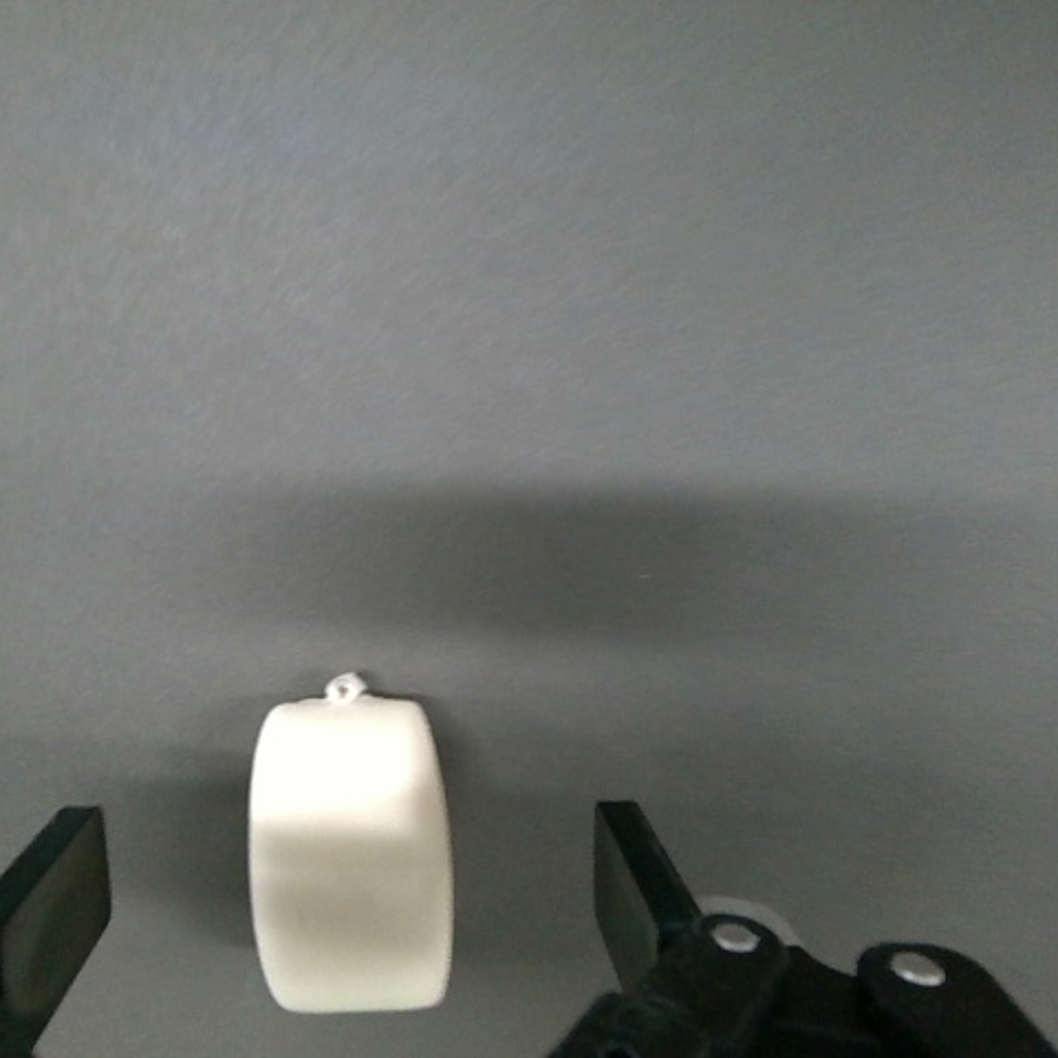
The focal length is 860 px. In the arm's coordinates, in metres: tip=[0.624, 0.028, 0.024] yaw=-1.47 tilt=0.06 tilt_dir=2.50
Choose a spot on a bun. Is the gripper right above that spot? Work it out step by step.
Bun: pixel (349, 854)
Spot straight below the gripper: (354, 861)
Offset right in the image ≈ 0.000 m
Offset up in the image ≈ 0.006 m
Image right, in the arm's axes = (cos(yaw), sin(yaw)) = (cos(-1.47), sin(-1.47)) = (0.101, -0.995)
Image up, in the arm's axes = (-sin(yaw), cos(yaw)) = (0.995, 0.101)
Move = offset right · image right + offset up · image up = 0.000 · (0.101, -0.995) + 0.006 · (0.995, 0.101) = (0.006, 0.001) m
New position = tip + move = (0.624, 0.028) + (0.006, 0.001) = (0.630, 0.029) m
Distance to move = √(0.006² + 0.001²) = 0.006 m
Lined up (within 0.02 m)? 0.006 < 0.02, so yes
